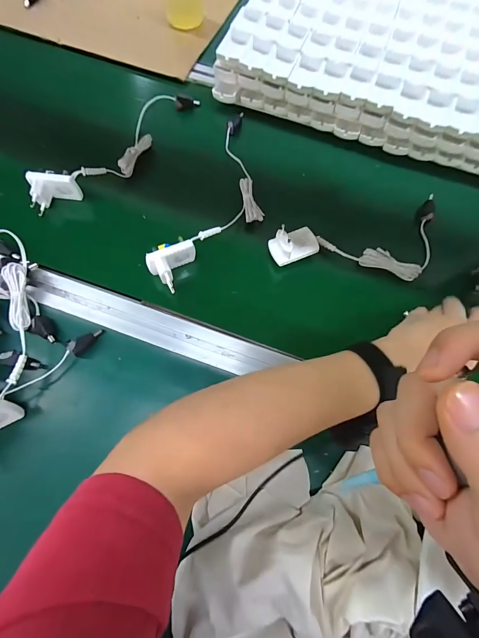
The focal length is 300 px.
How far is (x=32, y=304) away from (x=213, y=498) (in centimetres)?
29.6

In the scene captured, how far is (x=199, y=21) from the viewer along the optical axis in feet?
1.831

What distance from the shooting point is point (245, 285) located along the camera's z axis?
42.2cm

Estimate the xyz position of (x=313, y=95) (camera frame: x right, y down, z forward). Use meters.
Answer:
(0.110, -0.332, 0.446)

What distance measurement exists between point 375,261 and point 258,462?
302 millimetres

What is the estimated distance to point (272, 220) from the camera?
0.525 meters

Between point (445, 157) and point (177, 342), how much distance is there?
1.574 feet

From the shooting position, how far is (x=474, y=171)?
0.453 meters

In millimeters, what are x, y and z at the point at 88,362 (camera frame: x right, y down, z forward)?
(-176, 50, 351)

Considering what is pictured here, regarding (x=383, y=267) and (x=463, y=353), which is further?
(x=383, y=267)

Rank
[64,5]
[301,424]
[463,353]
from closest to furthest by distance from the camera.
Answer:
[463,353], [301,424], [64,5]

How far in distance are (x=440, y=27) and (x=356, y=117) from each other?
0.248 metres

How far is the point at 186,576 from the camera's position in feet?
0.876

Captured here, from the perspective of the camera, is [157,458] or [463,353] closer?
[463,353]

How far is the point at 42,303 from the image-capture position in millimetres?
361

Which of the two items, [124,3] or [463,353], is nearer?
[463,353]

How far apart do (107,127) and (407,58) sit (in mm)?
614

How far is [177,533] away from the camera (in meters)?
0.184

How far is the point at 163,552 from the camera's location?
0.558 ft

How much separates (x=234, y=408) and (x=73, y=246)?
14.94 inches

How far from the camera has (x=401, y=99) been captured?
1.448ft

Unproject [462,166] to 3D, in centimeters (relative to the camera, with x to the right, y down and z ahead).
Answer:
(33.8, -23.1, 45.5)

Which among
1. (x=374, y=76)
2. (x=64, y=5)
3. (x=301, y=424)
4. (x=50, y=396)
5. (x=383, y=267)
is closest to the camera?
(x=301, y=424)
